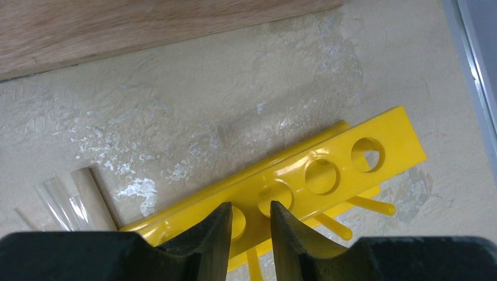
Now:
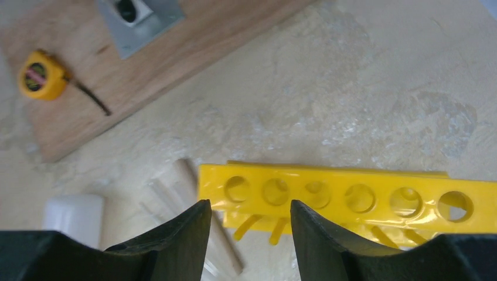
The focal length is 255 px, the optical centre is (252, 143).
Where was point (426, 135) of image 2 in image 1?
[387, 195]
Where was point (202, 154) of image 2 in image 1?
[132, 160]
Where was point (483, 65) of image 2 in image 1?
[449, 139]
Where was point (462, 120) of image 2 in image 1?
[419, 187]
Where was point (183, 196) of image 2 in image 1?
[92, 211]
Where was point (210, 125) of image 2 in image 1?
[151, 124]
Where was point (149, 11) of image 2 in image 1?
out of view
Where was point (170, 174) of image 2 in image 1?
[77, 177]
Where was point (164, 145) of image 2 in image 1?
[76, 134]
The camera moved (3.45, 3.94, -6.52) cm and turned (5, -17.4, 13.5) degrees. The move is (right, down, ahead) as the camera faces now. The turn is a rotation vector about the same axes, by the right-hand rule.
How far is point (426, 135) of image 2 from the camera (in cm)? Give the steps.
Same point in image 1: (387, 195)
Lens distortion: small
Corrected for the turn = (387, 195) rotated by (-5, 17.4, -13.5) degrees = (529, 182)
Shift in x = 529 - 426 = 103 px
Pixels from centre = 529 - 252 = 277 px
Depth = (focal length × move right - pixels from centre × move ahead) / shift = (255 × 3.45 - 277 × (-6.52)) / 103 = (879.75 - (-1806.04)) / 103 = 2685.79 / 103 = 26.1 cm
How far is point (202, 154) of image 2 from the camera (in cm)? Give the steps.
Same point in image 1: (132, 160)
Lens distortion: small
Corrected for the turn = (132, 160) rotated by (-5, 17.4, -13.5) degrees = (225, 197)
Shift in y = 197 - 154 = 43 px
Pixels from centre = 197 - 143 = 54 px
Depth = (focal length × move down - pixels from centre × move ahead) / shift = (255 × 3.94 - 54 × (-6.52)) / 43 = (1004.7 - (-352.08)) / 43 = 1356.78 / 43 = 31.6 cm
